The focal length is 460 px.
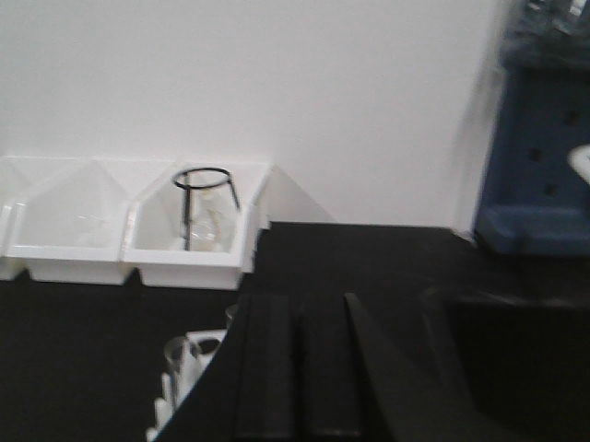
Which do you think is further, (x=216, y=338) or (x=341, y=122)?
(x=341, y=122)

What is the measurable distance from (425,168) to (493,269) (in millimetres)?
188

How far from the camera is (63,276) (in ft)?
2.072

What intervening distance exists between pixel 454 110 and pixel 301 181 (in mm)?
263

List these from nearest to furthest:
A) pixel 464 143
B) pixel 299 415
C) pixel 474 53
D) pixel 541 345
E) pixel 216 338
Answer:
pixel 299 415, pixel 216 338, pixel 541 345, pixel 474 53, pixel 464 143

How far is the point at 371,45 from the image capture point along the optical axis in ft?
2.200

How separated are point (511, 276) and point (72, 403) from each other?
558 millimetres

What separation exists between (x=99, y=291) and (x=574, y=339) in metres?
0.592

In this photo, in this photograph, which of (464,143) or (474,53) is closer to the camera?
(474,53)

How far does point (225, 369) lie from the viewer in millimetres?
85

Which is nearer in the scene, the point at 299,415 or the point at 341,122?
the point at 299,415

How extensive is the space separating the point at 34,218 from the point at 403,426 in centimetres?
68.3

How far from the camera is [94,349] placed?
518 millimetres

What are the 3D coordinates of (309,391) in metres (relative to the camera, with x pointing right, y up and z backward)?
(0.003, -0.033, -0.081)

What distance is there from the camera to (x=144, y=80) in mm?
725

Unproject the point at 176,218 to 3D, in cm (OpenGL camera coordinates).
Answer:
(-18.6, -2.0, -72.3)

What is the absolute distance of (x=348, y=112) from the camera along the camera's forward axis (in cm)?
71.4

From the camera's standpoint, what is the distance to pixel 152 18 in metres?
0.685

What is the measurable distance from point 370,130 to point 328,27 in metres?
0.166

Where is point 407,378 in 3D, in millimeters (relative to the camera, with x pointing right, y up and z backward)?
(19, -30, -79)

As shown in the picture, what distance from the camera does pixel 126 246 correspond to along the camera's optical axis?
0.589 metres

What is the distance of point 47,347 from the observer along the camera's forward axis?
20.52 inches

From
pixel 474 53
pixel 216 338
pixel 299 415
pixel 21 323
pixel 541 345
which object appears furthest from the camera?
pixel 474 53
